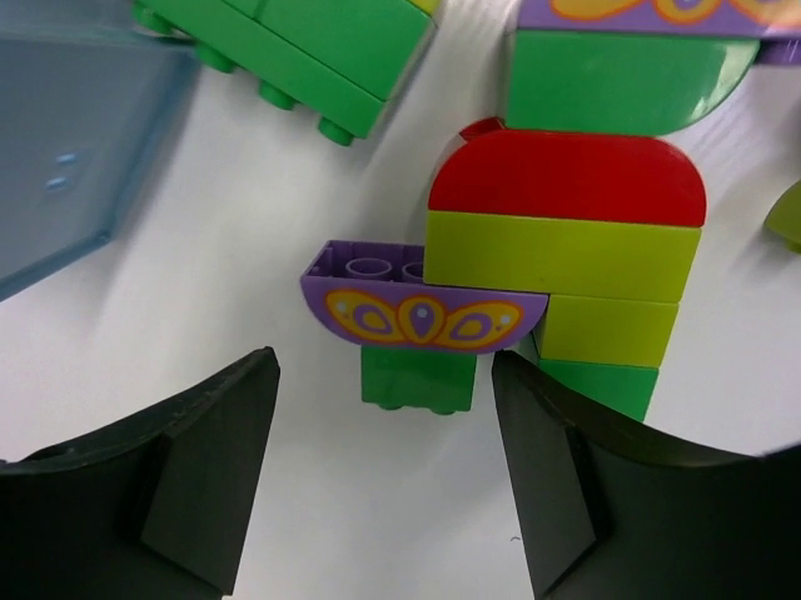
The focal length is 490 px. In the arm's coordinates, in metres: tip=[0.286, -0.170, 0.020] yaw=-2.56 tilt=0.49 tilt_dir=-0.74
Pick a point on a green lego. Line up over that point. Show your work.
Green lego: at (398, 375)
Going straight down, the gripper lands at: (391, 335)
Gap right in the image ≈ 0.009 m
Gap up in the image ≈ 0.013 m, ignoring height (the point only appears below the landing spot because of the viewpoint)
Image right, in the arm's axes = (cos(yaw), sin(yaw)) = (cos(-2.56), sin(-2.56)) = (-0.836, -0.549)
Image up, in the arm's axes = (-sin(yaw), cos(yaw)) = (0.549, -0.836)
Move = gap right · image right + gap up · image up = 0.009 · (-0.836, -0.549) + 0.013 · (0.549, -0.836) = (0.000, -0.016) m
New position = tip + move = (0.286, -0.170) + (0.000, -0.016) = (0.286, -0.186) m
Length of the move = √(0.000² + (-0.016)²) = 0.016 m
Lined up before moving (within 0.02 m)? 0.016 < 0.02, so yes
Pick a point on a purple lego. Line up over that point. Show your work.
Purple lego: at (366, 290)
Going straight down, the gripper lands at: (391, 335)
Gap right in the image ≈ 0.002 m
Gap up in the image ≈ 0.036 m
Image right, in the arm's axes = (cos(yaw), sin(yaw)) = (cos(-2.56), sin(-2.56)) = (-0.836, -0.549)
Image up, in the arm's axes = (-sin(yaw), cos(yaw)) = (0.549, -0.836)
Move = gap right · image right + gap up · image up = 0.002 · (-0.836, -0.549) + 0.036 · (0.549, -0.836) = (0.018, -0.031) m
New position = tip + move = (0.286, -0.170) + (0.018, -0.031) = (0.304, -0.201) m
Length of the move = √(0.018² + (-0.031)²) = 0.036 m
Lined up before moving (within 0.02 m)? 0.036 ≥ 0.02, so no
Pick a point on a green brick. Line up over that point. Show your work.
Green brick: at (585, 81)
Going straight down, the gripper lands at: (391, 335)
Gap right in the image ≈ 0.044 m
Gap up in the image ≈ 0.078 m
Image right, in the arm's axes = (cos(yaw), sin(yaw)) = (cos(-2.56), sin(-2.56)) = (-0.836, -0.549)
Image up, in the arm's axes = (-sin(yaw), cos(yaw)) = (0.549, -0.836)
Move = gap right · image right + gap up · image up = 0.044 · (-0.836, -0.549) + 0.078 · (0.549, -0.836) = (0.006, -0.089) m
New position = tip + move = (0.286, -0.170) + (0.006, -0.089) = (0.292, -0.259) m
Length of the move = √(0.006² + (-0.089)²) = 0.089 m
Lined up before moving (within 0.02 m)? 0.089 ≥ 0.02, so no
